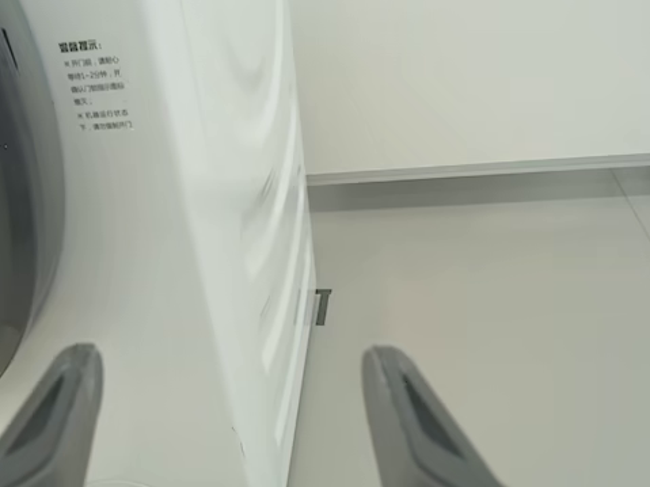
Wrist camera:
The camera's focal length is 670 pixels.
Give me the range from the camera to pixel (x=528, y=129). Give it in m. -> 1.047 m
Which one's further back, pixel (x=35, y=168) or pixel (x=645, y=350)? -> pixel (x=645, y=350)
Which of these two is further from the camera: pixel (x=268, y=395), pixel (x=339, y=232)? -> pixel (x=339, y=232)
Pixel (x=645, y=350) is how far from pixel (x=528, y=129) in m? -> 0.379 m
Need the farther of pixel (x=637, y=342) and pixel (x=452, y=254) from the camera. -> pixel (x=452, y=254)
